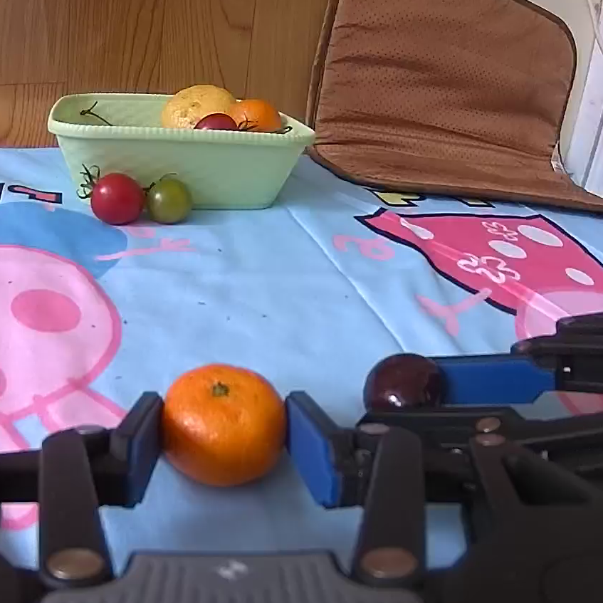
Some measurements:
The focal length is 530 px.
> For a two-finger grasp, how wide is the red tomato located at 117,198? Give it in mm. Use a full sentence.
The true width of the red tomato located at 117,198 is 32 millimetres.
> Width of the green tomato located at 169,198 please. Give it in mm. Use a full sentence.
Side to side, the width of the green tomato located at 169,198 is about 26 millimetres.
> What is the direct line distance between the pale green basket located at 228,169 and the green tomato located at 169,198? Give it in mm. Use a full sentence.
In the real scene, the pale green basket located at 228,169 and the green tomato located at 169,198 are separated by 44 millimetres, point to point.
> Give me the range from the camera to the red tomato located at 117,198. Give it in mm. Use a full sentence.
Measured from the camera, the red tomato located at 117,198 is 292 millimetres away.
